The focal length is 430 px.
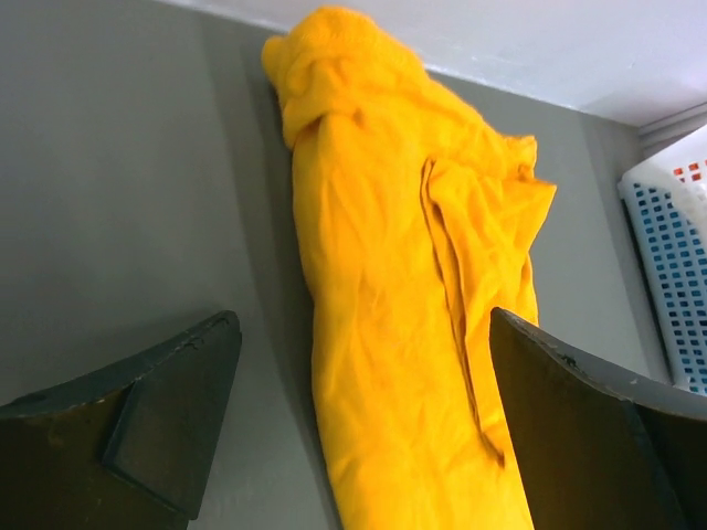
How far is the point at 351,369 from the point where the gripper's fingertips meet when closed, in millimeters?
33

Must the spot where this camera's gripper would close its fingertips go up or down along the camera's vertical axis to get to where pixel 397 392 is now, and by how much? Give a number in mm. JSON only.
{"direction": "down", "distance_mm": 36}

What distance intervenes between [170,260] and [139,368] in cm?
6.0

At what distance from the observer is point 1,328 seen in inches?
4.47

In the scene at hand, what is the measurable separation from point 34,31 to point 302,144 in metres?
0.092

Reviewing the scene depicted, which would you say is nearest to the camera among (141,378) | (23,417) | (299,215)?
(23,417)

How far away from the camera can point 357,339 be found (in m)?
0.177

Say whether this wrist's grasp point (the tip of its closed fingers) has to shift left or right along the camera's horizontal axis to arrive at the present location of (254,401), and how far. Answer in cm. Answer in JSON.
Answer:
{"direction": "left", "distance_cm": 3.9}

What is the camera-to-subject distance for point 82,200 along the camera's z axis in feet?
0.431

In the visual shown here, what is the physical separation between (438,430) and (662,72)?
413mm

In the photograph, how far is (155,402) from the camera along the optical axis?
0.298 ft

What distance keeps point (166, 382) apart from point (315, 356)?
79mm

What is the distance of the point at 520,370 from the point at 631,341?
0.371 m

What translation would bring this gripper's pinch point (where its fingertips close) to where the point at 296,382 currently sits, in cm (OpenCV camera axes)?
(-2.5, 2.7, 2.0)

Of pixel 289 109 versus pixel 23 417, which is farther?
pixel 289 109

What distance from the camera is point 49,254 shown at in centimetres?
12.4

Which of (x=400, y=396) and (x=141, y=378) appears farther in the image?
(x=400, y=396)

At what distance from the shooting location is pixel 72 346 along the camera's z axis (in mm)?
123

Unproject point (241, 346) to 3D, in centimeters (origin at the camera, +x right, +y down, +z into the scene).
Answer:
(-4.1, 2.8, 15.1)

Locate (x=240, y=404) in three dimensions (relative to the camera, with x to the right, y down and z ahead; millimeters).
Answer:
(-42, 49, 151)

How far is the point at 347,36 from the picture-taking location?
6.89 inches

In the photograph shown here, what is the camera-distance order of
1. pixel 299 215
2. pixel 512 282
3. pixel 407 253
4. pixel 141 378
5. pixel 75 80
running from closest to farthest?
pixel 141 378 < pixel 75 80 < pixel 299 215 < pixel 407 253 < pixel 512 282

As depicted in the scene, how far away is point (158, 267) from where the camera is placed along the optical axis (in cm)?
14.3

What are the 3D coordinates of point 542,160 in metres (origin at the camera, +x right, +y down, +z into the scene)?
(0.149, -0.085, 0.347)

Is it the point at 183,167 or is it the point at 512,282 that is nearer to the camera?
the point at 183,167

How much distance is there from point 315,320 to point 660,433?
0.415 feet

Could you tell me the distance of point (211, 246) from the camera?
0.157 m
